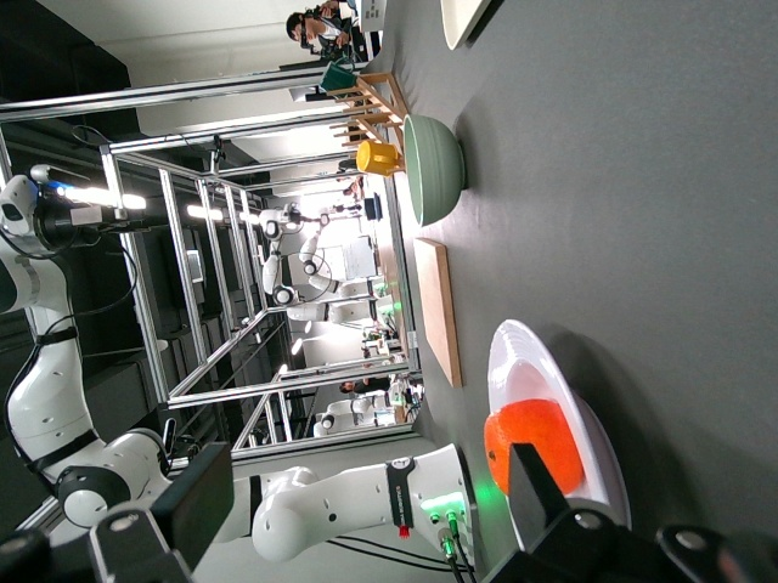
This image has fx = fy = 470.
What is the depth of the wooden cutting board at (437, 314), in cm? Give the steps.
Actual size ≈ 23.6 cm
Edges: (429, 239), (445, 373)
Size in the image = √((445 − 429)² + (373 − 239)²) = 135 px
Distance from the camera = focal length × actual size ÷ size in the image = 470 × 23.6 ÷ 135 = 82.2 cm
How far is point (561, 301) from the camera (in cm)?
31.9
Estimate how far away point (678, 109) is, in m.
0.180
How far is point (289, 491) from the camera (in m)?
0.836
